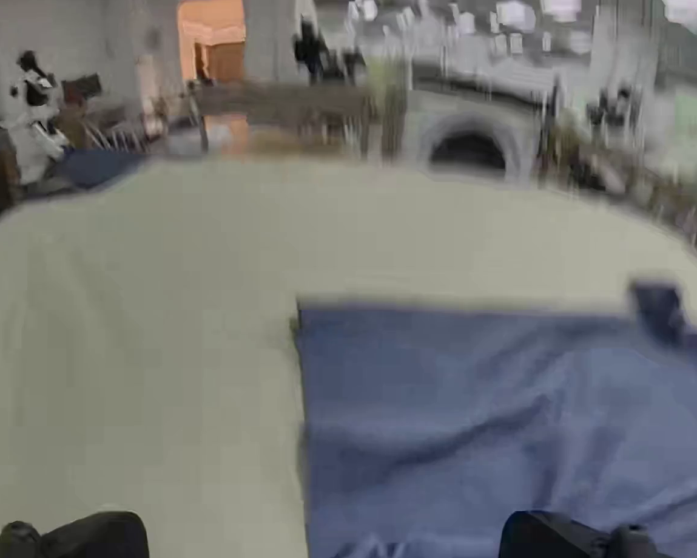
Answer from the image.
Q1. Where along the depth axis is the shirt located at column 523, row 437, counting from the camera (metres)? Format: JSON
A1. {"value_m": 0.180}

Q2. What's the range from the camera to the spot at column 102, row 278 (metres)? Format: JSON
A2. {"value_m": 0.310}

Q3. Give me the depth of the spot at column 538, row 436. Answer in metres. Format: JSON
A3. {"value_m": 0.180}

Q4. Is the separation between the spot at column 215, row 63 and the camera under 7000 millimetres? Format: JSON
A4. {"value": true}

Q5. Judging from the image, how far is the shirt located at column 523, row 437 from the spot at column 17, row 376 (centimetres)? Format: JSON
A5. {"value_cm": 38.6}

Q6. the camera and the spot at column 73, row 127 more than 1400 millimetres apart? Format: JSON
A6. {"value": true}

